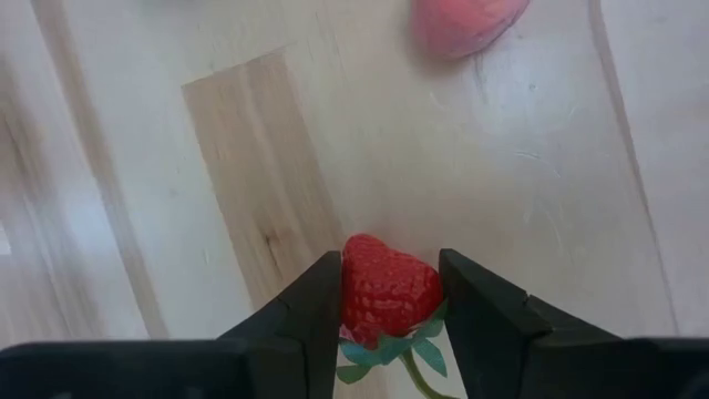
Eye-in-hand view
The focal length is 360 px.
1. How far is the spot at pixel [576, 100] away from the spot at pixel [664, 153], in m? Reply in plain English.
distance from the spot at pixel [576, 100] to the spot at pixel [664, 153] is roughly 0.031 m
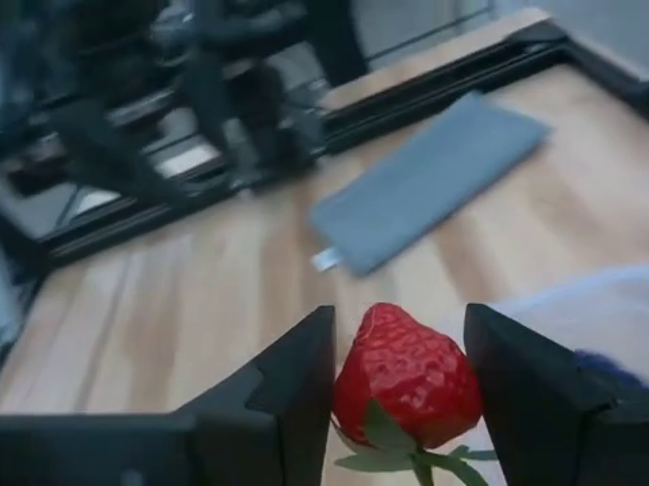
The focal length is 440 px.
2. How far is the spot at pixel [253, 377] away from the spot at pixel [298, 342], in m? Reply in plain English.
distance from the spot at pixel [253, 377] to the spot at pixel [298, 342] is roughly 0.015 m
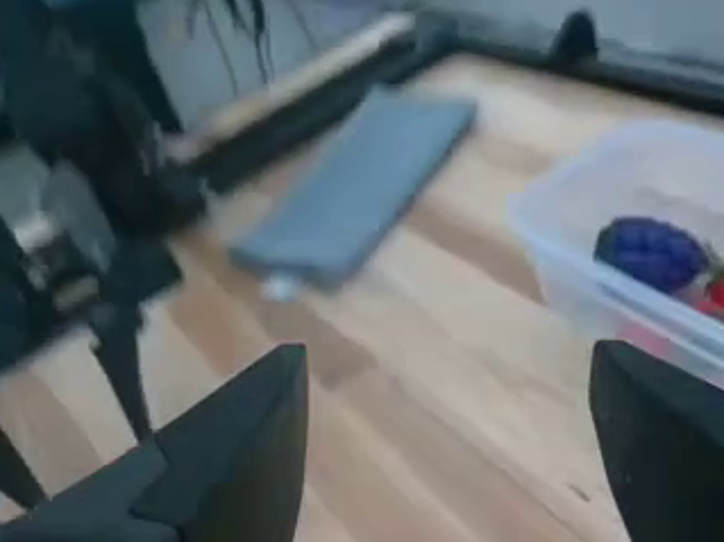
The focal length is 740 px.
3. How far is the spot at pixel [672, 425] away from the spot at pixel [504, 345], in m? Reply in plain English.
distance from the spot at pixel [672, 425] to the spot at pixel [504, 345] is roughly 0.369 m
